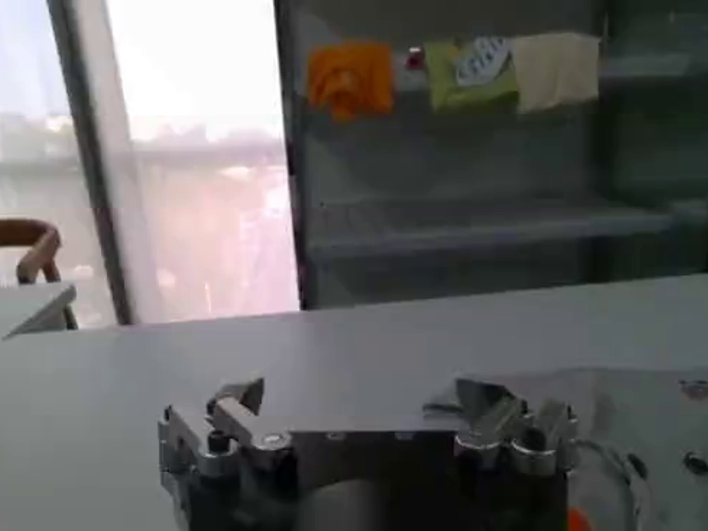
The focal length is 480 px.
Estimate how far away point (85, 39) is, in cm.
152.4
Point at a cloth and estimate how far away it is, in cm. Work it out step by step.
Location: (554, 58)
Endpoints: (553, 34), (562, 104)
Span in pixels = sqrt((562 - 553)**2 + (104 - 34)**2) = 71 px
True span ~ 15.0 cm
Depth = focal length * true span / span in pixels = 480 * 15.0 / 71 = 101.4 cm
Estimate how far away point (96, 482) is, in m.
0.33
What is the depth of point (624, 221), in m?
1.15
